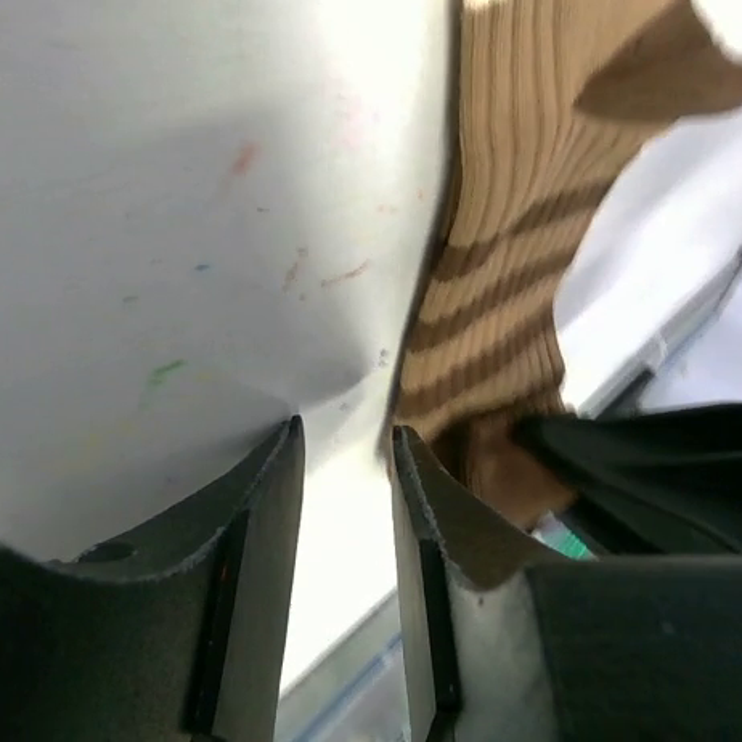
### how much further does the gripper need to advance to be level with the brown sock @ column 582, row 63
approximately 2 inches

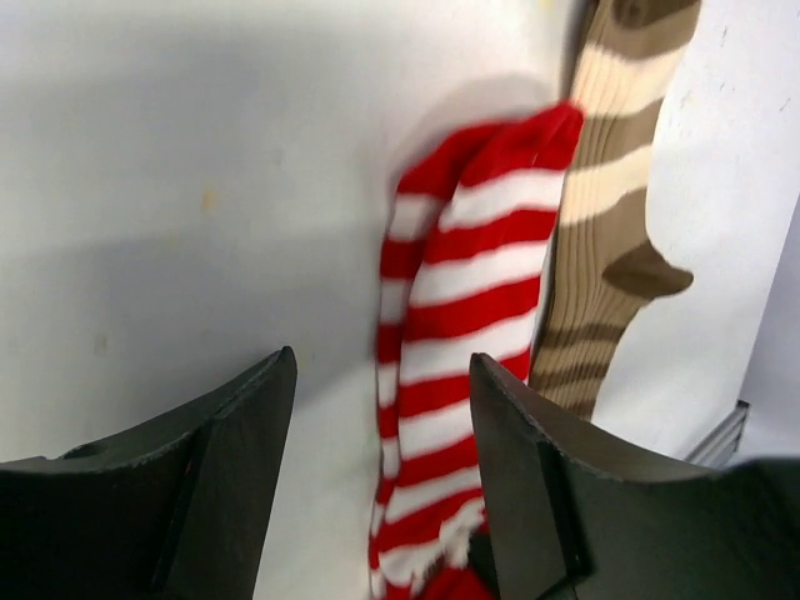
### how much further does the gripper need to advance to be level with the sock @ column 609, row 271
approximately 4 inches

